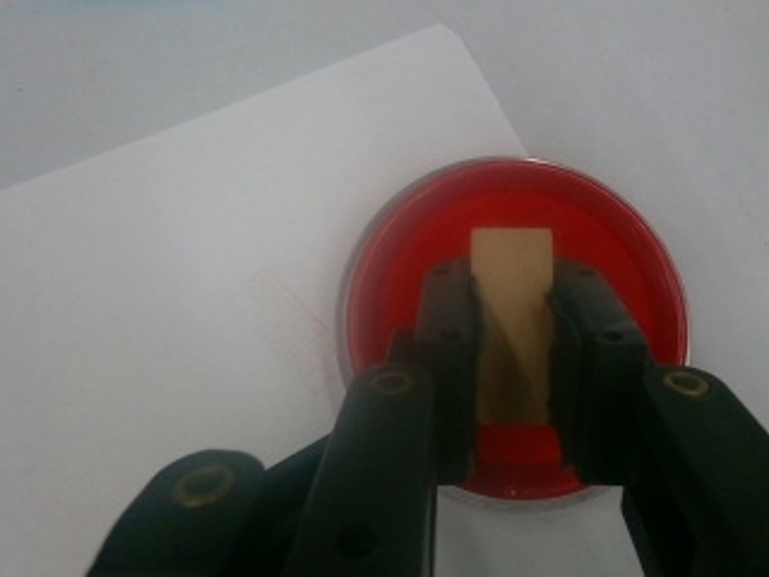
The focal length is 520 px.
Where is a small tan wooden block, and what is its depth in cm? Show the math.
Pixel: (510, 251)
Endpoints: (511, 229), (511, 421)
Size in pixels = 421 − 229 = 192 px
Real size ≈ 3.4 cm
Distance = focal length × real size / size in pixels = 520 × 3.4 / 192 = 9.2 cm
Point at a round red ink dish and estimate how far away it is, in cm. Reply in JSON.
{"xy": [489, 193], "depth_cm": 12.3}
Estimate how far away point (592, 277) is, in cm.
9.1
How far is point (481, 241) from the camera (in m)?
0.10
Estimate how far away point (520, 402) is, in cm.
9.3
